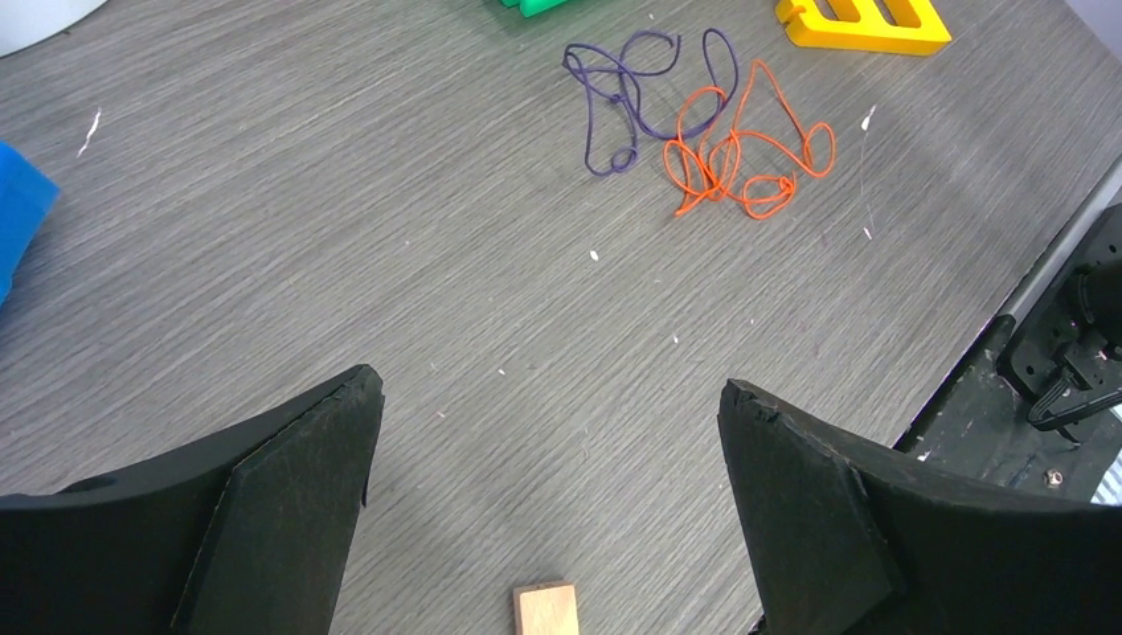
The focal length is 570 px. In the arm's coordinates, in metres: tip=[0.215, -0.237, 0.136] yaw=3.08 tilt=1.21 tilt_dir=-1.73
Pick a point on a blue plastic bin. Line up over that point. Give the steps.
Blue plastic bin: pixel (29, 192)
Spot straight below the gripper: (486, 441)
Gap right in the picture: about -0.178 m
Gap up in the picture: about 0.081 m
Picture right, in the arm's axes = (cos(yaw), sin(yaw)) = (cos(3.08), sin(3.08)) = (-0.998, 0.062)
Picture up, in the arm's axes = (-sin(yaw), cos(yaw)) = (-0.062, -0.998)
Move = gap right * picture right + gap up * picture up = -0.178 * (-0.998, 0.062) + 0.081 * (-0.062, -0.998) = (0.173, -0.092) m
New position = tip + move = (0.215, -0.237) + (0.173, -0.092) = (0.388, -0.329) m
Distance to move = sqrt(0.173^2 + (-0.092)^2) = 0.196 m
Lined up to begin with (within 0.02 m)? 0.196 >= 0.02, so no
